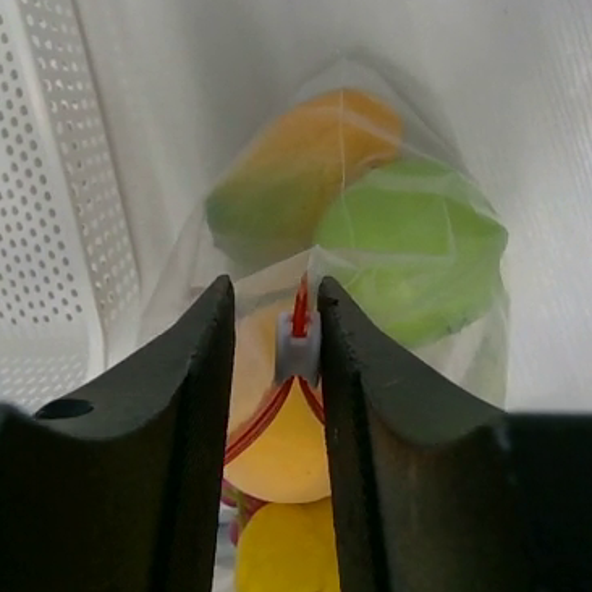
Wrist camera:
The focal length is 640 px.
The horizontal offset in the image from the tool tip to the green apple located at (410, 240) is 6.1 cm to the right.
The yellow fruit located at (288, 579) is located 16.1 cm from the end effector's fingertips.
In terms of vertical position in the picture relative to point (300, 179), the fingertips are further down.
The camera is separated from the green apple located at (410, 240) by 28.1 cm.
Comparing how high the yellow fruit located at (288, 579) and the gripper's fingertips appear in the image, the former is lower.
